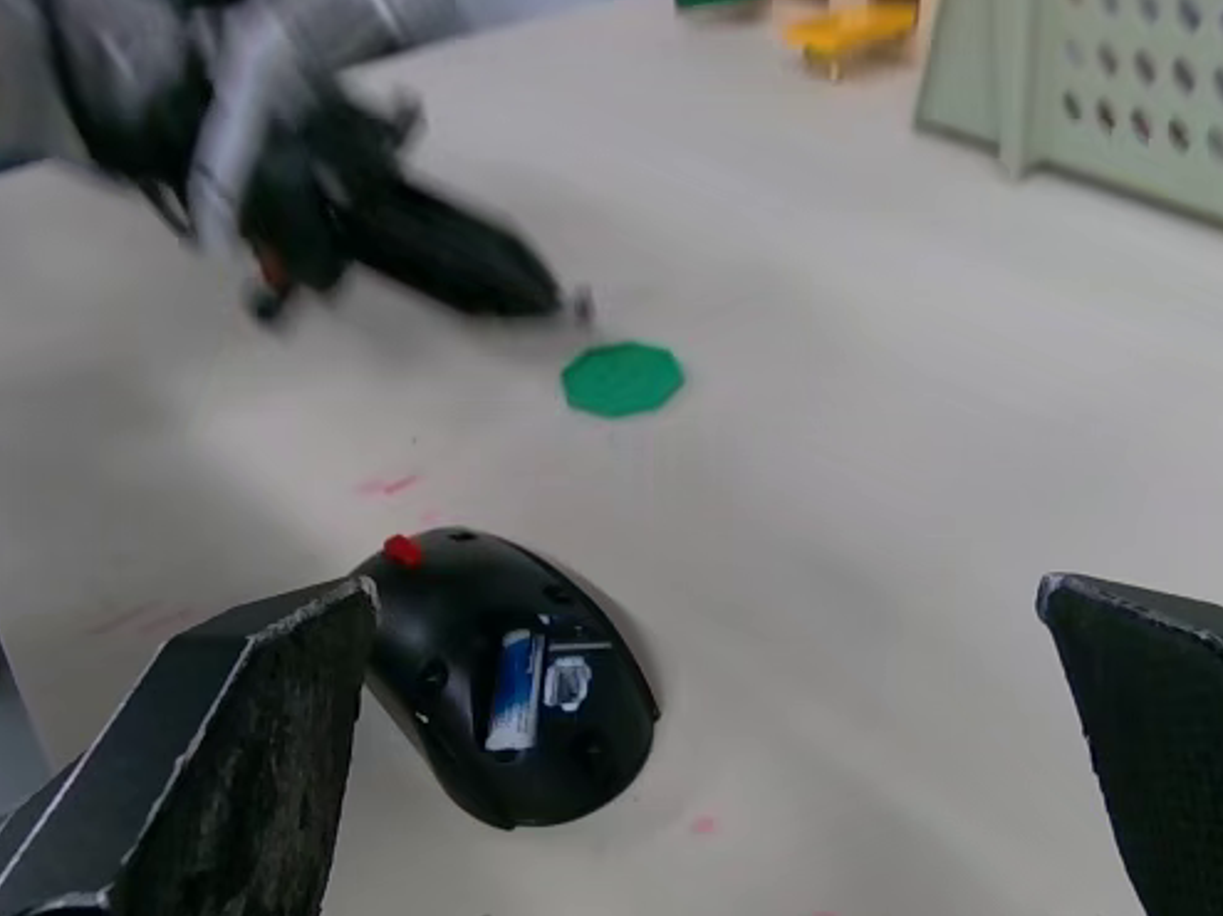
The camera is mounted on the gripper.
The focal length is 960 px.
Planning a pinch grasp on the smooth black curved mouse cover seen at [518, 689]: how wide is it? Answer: 2.3 in
